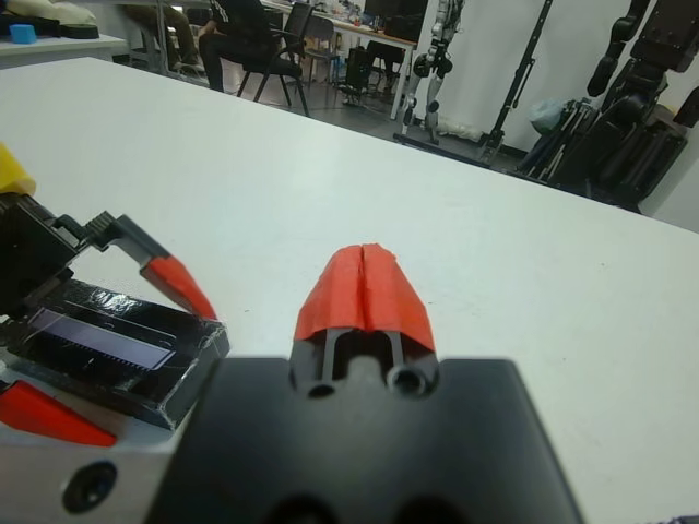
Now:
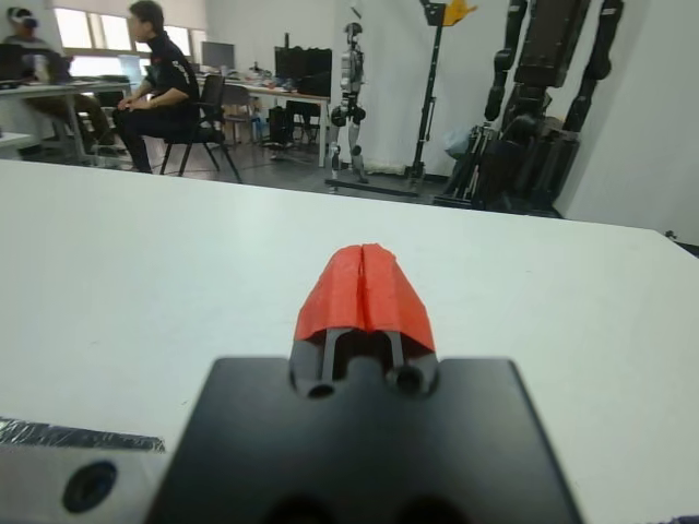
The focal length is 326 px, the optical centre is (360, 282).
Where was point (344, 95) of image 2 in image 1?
[433, 42]
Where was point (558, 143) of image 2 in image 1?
[662, 137]
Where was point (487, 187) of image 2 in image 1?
[569, 171]
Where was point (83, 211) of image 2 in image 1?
[167, 122]
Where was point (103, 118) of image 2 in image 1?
[189, 36]
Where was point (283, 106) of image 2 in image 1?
[365, 46]
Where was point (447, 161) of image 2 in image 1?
[530, 134]
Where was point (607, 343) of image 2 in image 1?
[669, 357]
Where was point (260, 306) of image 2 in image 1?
[318, 243]
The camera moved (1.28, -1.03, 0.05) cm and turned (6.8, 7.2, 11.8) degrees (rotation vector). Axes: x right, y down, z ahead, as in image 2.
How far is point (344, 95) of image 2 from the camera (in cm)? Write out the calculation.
Same point in image 1: (433, 42)
Lens distortion: small
With the camera's turn undone = (433, 42) rotated by (-6.8, -7.2, -11.8) degrees = (345, 94)
Disparity in x = 345 - 344 = 1 px, too small to triangulate
Estimated depth ~ 311.6 cm
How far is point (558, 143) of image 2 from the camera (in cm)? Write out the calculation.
Same point in image 1: (662, 137)
Lens distortion: too large to triangulate
Estimated depth ~ 262.0 cm
